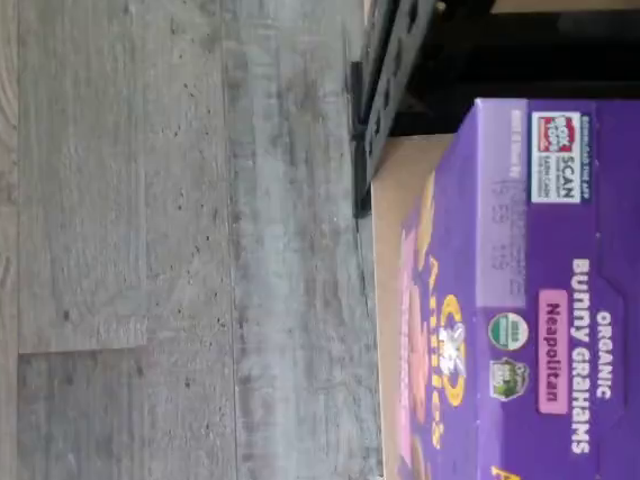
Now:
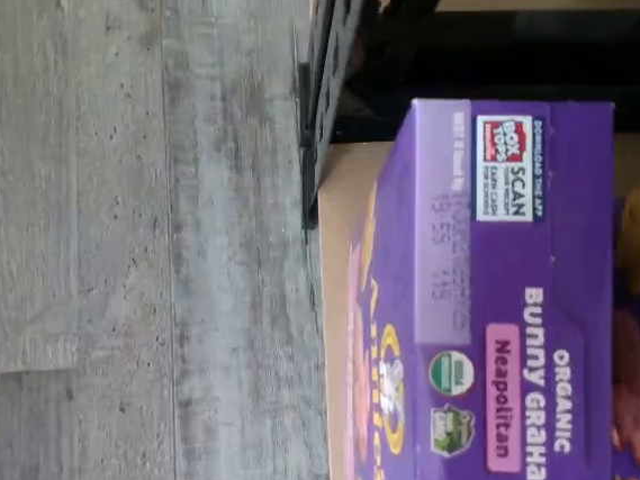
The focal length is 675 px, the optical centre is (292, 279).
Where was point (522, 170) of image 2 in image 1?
[571, 159]
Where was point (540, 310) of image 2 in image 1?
[586, 278]
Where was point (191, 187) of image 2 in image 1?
[249, 179]
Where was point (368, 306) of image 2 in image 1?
[426, 282]
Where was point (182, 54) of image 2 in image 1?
[241, 55]
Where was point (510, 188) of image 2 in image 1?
[560, 174]
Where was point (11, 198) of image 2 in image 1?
[86, 191]
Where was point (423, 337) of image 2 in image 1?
[484, 302]
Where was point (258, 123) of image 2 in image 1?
[311, 118]
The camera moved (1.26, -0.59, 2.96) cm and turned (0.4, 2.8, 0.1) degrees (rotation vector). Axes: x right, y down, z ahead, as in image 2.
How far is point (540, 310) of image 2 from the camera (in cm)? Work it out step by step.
In image 1: (586, 278)
Lens distortion: small
Without the rotation = (586, 278) rotated by (-0.4, -2.8, -0.1) degrees = (548, 282)
Parallax in y = 282 - 310 = -28 px
Pixels from centre = 282 - 279 = 3 px
Depth = (focal length × move down - pixels from centre × move ahead) / parallax = (675 × (-0.59) - 3 × 2.96) / (-28) = (-398.25 - 8.88) / (-28) = -407.13 / (-28) = 14.5 cm
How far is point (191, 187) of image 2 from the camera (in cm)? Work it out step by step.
In image 1: (249, 179)
Lens distortion: small
Without the rotation = (249, 179) rotated by (-0.4, -2.8, -0.1) degrees = (216, 183)
Parallax in x = 216 - 191 = 25 px
Pixels from centre = 216 - 292 = -76 px
Depth = (focal length × move right - pixels from centre × move ahead) / parallax = (675 × 1.26 - (-76) × 2.96) / 25 = (850.5 - (-224.96)) / 25 = 1075.46 / 25 = 43.0 cm
